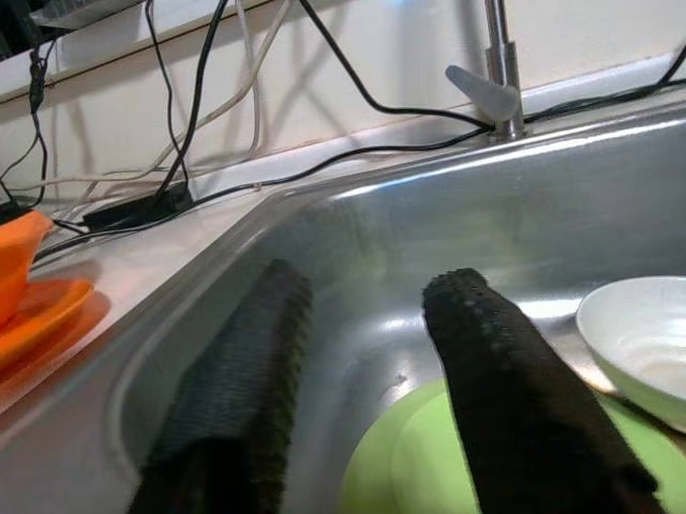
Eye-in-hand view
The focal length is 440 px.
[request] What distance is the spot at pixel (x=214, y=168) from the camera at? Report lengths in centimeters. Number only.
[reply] 58.5
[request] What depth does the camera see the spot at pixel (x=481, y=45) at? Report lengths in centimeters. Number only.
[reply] 46.5
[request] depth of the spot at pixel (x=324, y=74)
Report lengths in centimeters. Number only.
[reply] 51.3
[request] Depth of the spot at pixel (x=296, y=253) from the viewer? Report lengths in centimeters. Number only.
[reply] 41.6
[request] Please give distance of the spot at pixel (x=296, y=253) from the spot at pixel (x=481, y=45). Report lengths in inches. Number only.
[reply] 11.9
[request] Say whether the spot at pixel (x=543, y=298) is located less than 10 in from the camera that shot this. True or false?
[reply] False
